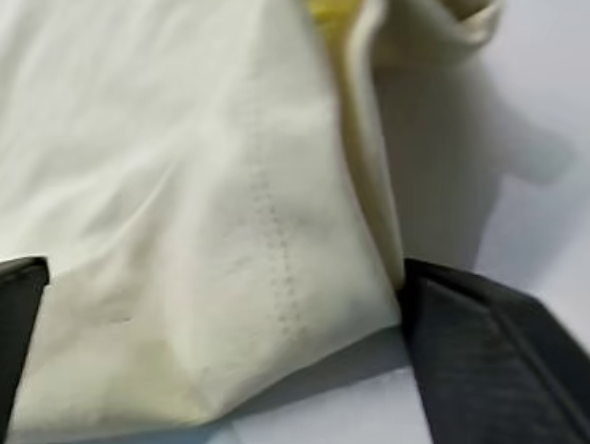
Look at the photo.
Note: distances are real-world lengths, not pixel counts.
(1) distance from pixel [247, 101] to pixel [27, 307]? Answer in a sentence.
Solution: I get 0.056 metres.
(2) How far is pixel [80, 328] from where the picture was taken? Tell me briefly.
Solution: About 0.104 metres.
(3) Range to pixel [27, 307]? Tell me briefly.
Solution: Looks like 0.085 metres.
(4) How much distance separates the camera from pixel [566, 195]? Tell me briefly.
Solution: About 0.090 metres.
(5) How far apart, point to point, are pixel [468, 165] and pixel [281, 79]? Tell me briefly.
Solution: About 0.039 metres.
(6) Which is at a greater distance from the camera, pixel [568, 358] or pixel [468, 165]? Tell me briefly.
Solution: Pixel [468, 165].
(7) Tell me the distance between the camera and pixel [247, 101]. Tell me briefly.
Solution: About 0.086 metres.
